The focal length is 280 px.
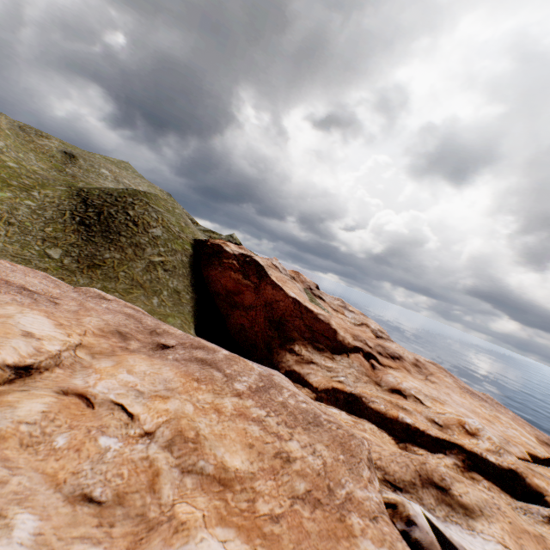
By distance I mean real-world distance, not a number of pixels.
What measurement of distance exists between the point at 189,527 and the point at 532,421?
322 ft

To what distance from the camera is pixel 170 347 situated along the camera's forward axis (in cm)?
1906

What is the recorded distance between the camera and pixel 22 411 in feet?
36.2

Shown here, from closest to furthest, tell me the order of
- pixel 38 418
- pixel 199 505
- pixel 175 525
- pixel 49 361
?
pixel 175 525, pixel 199 505, pixel 38 418, pixel 49 361

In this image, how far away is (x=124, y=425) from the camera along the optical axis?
1257 centimetres

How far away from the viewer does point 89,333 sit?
17109 millimetres

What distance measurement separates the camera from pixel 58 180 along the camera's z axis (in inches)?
1588

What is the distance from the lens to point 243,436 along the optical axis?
1370 centimetres

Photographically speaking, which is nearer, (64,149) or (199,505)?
(199,505)

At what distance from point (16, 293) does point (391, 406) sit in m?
30.0

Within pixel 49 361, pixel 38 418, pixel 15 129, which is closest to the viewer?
pixel 38 418

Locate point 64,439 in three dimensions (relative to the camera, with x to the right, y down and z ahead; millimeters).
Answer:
(-8445, 6587, 11008)

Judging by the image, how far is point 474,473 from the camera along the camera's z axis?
20.6 metres

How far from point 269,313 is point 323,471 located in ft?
66.2

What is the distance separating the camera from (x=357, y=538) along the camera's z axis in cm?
1060

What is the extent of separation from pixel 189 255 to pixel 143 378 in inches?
868

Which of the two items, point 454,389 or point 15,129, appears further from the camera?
point 15,129

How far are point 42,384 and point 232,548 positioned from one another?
1091 centimetres

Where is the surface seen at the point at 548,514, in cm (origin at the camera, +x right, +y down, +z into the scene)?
(1798, 1572, 1806)

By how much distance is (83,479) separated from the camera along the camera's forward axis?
985cm

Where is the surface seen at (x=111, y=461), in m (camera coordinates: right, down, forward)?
(-6.39, 7.30, 10.74)

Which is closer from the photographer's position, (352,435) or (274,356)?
(352,435)

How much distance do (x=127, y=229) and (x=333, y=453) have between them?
3025 centimetres
